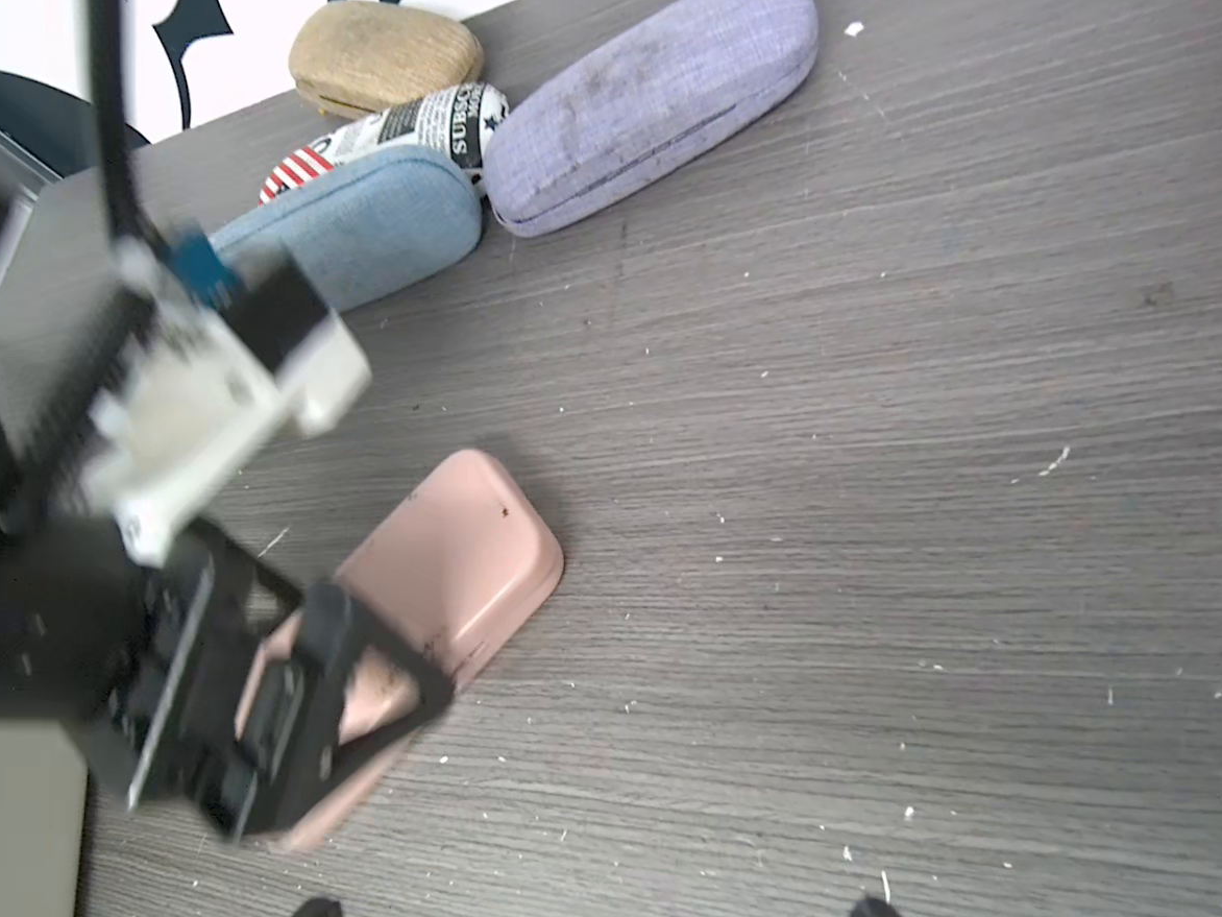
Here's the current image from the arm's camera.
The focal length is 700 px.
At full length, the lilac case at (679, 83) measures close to 16 centimeters.
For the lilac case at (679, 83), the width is 6 centimeters.
